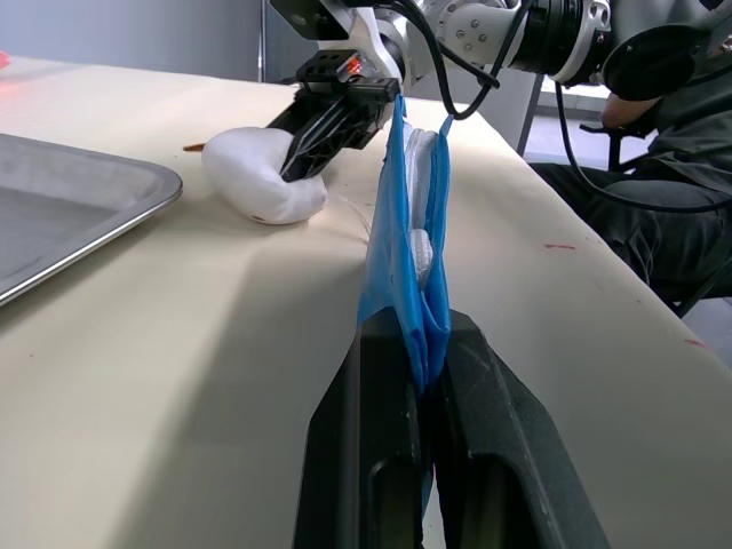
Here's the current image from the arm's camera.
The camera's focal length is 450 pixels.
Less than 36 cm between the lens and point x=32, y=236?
Yes.

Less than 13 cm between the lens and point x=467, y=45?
No.

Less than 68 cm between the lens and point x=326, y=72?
Yes.

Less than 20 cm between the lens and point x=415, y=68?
No.

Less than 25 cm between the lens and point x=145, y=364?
Yes.

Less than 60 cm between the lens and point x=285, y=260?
Yes.

